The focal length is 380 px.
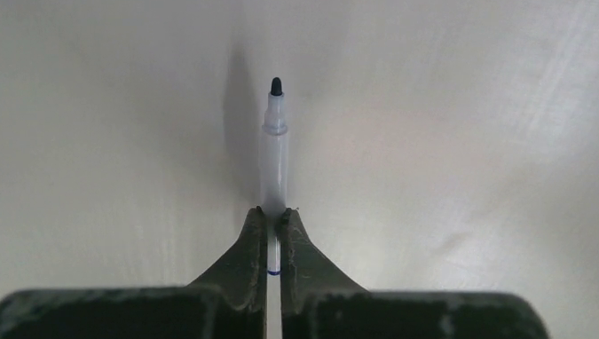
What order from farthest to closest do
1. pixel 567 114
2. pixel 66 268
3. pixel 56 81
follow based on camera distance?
pixel 66 268
pixel 567 114
pixel 56 81

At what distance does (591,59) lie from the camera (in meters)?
0.13

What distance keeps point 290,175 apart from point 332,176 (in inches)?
0.64

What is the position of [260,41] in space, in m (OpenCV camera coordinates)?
(-0.012, -0.038, 0.114)

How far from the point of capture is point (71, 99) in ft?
0.39

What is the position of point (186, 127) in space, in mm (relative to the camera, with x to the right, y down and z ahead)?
(-39, -14, 129)

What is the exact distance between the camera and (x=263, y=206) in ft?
0.47

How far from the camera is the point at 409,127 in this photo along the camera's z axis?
0.452 ft

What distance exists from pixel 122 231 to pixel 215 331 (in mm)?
138

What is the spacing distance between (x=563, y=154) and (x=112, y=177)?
0.568 feet

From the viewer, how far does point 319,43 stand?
0.381ft

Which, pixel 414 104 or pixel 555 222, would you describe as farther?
pixel 555 222

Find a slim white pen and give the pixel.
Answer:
[274,159]

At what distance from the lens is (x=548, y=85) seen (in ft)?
0.43

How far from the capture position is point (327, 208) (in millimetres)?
159

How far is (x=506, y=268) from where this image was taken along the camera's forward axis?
19.5 centimetres

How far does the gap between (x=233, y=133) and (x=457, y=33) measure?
0.257ft

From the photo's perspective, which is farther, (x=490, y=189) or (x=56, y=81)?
(x=490, y=189)
